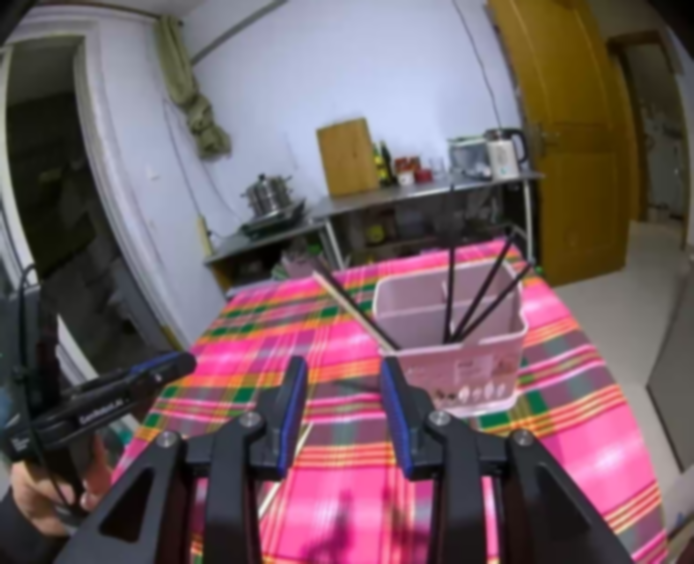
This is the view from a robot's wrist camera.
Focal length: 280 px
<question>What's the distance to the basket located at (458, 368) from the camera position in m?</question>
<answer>0.248 m</answer>
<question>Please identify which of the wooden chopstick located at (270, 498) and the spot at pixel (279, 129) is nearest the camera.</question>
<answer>the wooden chopstick located at (270, 498)</answer>
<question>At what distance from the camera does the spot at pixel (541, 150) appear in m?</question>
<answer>1.065 m</answer>
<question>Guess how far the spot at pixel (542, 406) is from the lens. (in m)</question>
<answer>0.241 m</answer>
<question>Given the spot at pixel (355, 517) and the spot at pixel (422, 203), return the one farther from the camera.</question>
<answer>the spot at pixel (422, 203)</answer>
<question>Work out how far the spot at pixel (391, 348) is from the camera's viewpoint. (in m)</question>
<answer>0.263 m</answer>
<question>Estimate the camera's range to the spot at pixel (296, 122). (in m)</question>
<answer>1.532 m</answer>
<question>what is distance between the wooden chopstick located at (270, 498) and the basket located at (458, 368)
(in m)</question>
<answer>0.249 m</answer>
